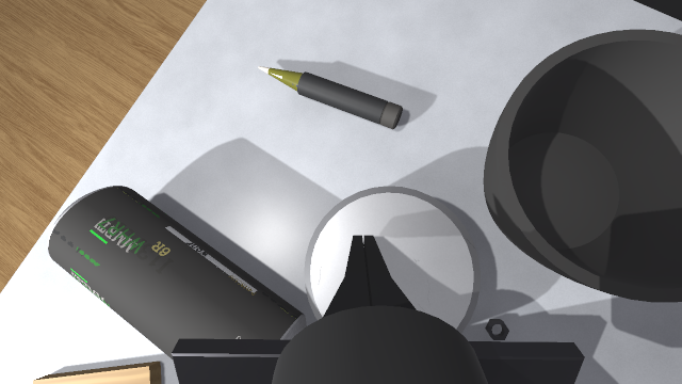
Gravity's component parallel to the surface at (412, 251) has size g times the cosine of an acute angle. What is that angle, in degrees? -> approx. 90 degrees
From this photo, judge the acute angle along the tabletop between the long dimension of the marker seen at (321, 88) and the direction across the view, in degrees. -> approx. 24 degrees
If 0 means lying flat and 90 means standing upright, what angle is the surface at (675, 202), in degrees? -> approx. 78 degrees
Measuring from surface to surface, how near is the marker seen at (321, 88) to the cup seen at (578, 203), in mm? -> approx. 53 mm
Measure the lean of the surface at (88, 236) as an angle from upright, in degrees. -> approx. 81 degrees
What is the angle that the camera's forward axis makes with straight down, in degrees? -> approx. 12 degrees
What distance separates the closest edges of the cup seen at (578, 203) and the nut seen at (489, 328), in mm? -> approx. 38 mm
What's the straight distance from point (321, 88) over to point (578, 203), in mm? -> approx. 154 mm
